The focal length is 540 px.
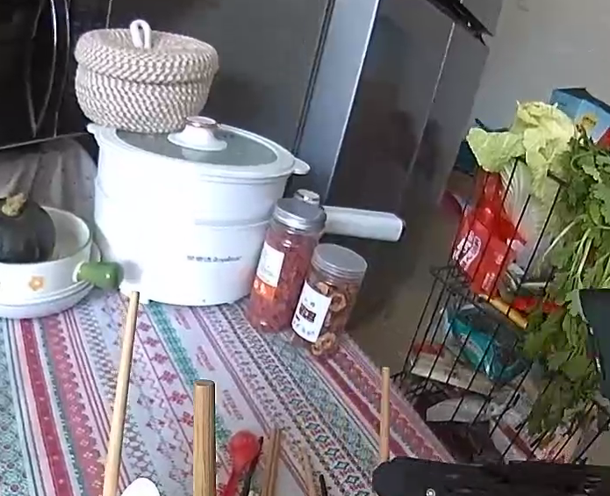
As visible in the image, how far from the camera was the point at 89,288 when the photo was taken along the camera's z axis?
57.4cm

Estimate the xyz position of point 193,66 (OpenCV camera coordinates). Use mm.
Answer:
(-115, -212, 583)

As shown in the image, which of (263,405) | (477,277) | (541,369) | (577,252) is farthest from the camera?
(477,277)

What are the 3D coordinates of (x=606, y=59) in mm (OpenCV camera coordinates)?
(1751, -1198, 2646)

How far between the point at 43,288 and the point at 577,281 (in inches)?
20.45

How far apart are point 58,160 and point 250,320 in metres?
0.433

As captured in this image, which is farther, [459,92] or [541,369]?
[459,92]

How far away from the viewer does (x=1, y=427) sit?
37.9cm

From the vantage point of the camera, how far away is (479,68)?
1.447 metres

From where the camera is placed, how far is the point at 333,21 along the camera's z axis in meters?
0.775

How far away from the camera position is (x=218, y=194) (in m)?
0.558

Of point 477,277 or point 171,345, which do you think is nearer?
point 171,345

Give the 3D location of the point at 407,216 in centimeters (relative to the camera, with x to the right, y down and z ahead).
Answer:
(26.4, -8.9, 138.1)

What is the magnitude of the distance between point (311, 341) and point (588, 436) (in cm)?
37.7

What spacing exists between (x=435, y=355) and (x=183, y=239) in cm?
42.1

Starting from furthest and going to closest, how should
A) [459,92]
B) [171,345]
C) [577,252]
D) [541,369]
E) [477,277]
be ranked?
[459,92] > [477,277] > [541,369] > [171,345] > [577,252]

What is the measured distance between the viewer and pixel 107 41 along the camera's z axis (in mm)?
580

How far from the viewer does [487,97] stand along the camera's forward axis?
119.15 inches

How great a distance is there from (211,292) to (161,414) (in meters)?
0.189

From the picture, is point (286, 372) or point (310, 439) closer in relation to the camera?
point (310, 439)

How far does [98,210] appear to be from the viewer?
60.3 cm

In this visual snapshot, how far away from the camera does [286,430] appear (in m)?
0.487

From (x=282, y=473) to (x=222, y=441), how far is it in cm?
6.1
